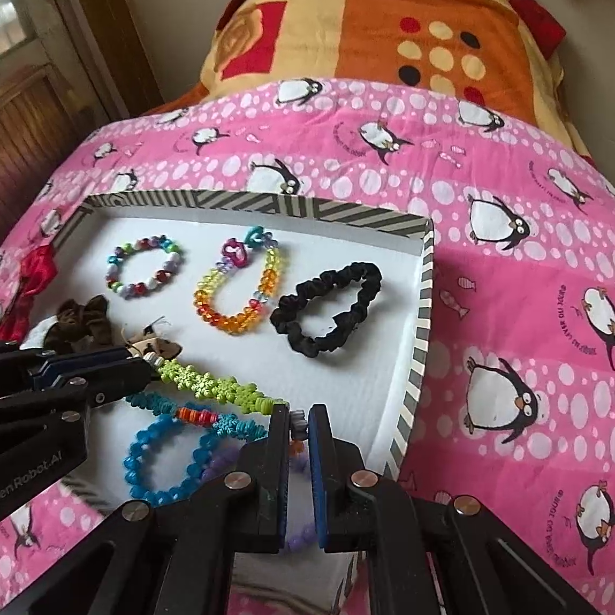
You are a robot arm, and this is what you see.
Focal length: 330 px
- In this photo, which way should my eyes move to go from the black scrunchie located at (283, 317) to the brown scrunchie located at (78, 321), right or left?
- left
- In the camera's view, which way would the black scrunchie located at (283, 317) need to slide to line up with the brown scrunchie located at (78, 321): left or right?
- left
